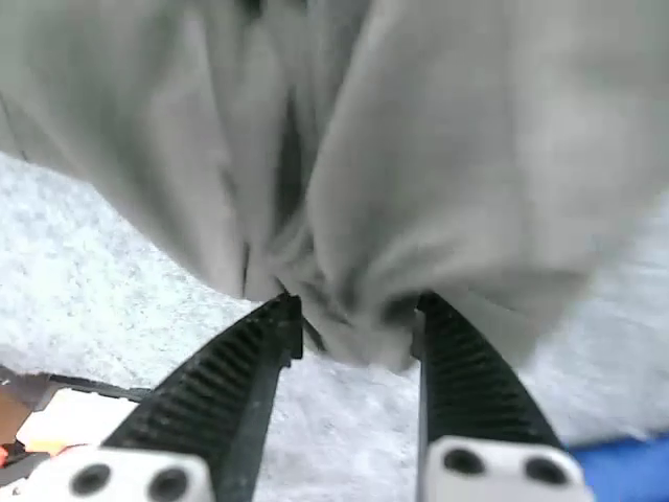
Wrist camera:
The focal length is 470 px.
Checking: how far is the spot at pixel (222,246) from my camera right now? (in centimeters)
Somewhere near 15.0 centimeters.
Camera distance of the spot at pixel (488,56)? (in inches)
4.3 inches from the camera.
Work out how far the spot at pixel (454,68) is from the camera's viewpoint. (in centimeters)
Roughly 11.1 centimeters from the viewpoint.
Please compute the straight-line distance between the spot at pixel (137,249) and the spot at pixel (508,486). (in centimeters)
14.1 centimeters
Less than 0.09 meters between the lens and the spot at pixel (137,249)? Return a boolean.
False
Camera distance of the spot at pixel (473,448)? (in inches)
The spot at pixel (473,448) sits about 3.1 inches away.
